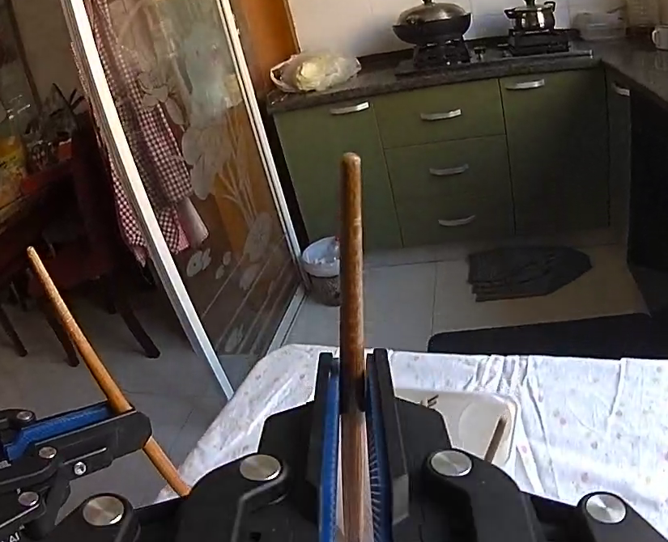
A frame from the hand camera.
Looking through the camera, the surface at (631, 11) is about 171.4 cm away.
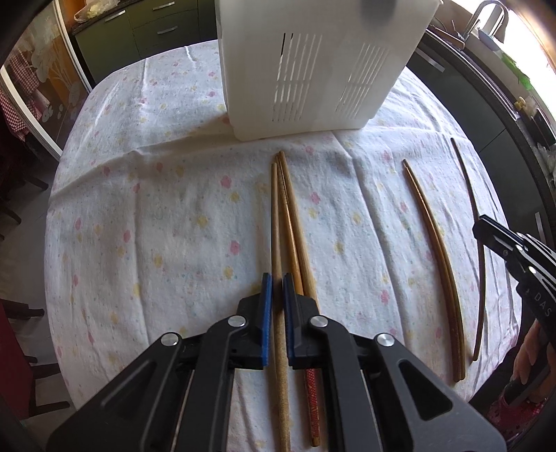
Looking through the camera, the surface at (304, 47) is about 9.1 cm away.
